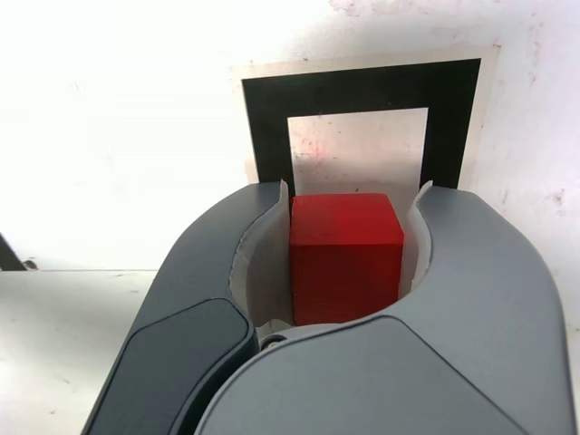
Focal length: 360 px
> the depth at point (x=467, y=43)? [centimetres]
13.5 centimetres
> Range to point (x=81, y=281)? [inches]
9.3 inches
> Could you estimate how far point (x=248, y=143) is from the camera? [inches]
6.6 inches
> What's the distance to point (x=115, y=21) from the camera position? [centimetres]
14.3 centimetres
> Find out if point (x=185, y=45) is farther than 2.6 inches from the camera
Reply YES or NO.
YES
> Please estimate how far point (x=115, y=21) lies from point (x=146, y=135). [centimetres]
4.9 centimetres
